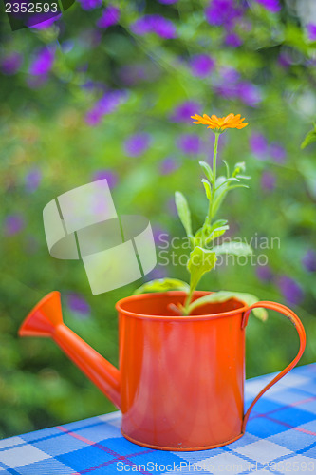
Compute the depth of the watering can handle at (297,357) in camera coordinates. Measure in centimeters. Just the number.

58.9

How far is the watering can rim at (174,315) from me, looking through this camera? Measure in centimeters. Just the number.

66.8

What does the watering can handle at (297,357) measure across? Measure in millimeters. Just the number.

48

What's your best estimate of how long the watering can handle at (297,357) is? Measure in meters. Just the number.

0.097

